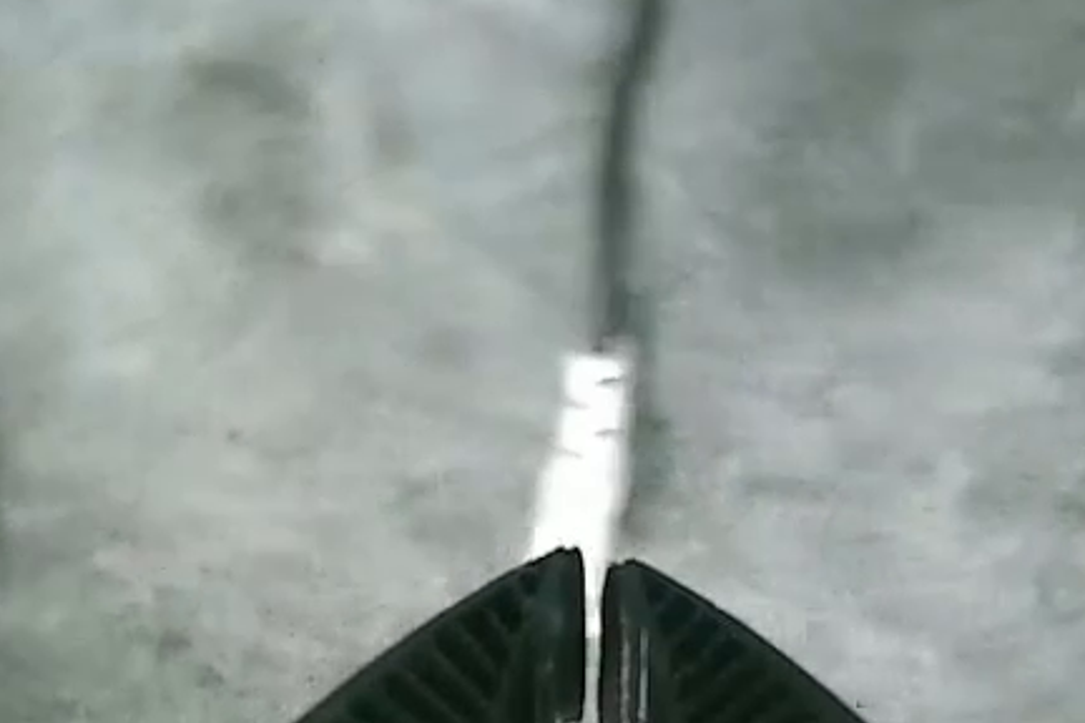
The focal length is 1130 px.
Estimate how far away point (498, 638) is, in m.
0.110
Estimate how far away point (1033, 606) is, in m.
0.179
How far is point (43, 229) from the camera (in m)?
0.142
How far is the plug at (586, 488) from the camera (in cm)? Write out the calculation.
Real span ≈ 1.3 cm
Opposite edges: (539, 479), (625, 497)
Span in the image = sqrt((625 - 539)^2 + (497 - 479)^2) = 88 px
Distance = focal length * real span / span in the image = 1130 * 1.3 / 88 = 16.7 cm
